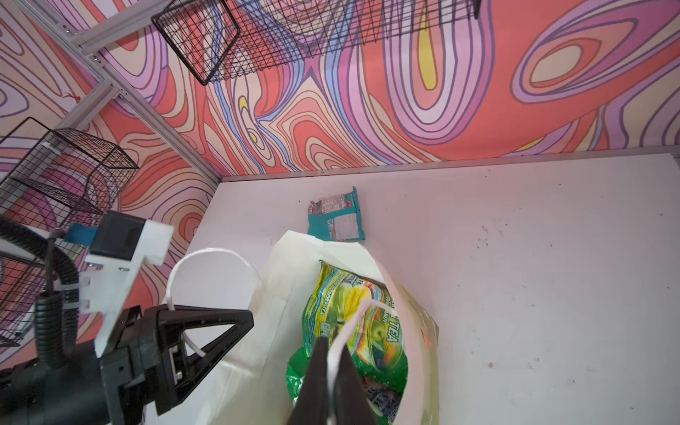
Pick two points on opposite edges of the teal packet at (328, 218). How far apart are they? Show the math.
Physical span ≈ 12.8 cm
Edge pixels: (308, 222), (360, 213)
Span in pixels = √((360 − 308)² + (222 − 213)²) = 53 px
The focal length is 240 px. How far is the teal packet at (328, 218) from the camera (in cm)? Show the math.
Distance from the camera = focal length × physical span ÷ span in pixels = 240 × 12.8 ÷ 53 = 58.0 cm
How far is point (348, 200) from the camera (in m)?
0.602
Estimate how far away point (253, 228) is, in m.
0.703
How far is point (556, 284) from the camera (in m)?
0.399
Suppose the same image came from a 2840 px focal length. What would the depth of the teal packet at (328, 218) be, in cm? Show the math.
Distance from the camera = focal length × physical span ÷ span in pixels = 2840 × 12.8 ÷ 53 = 685.9 cm
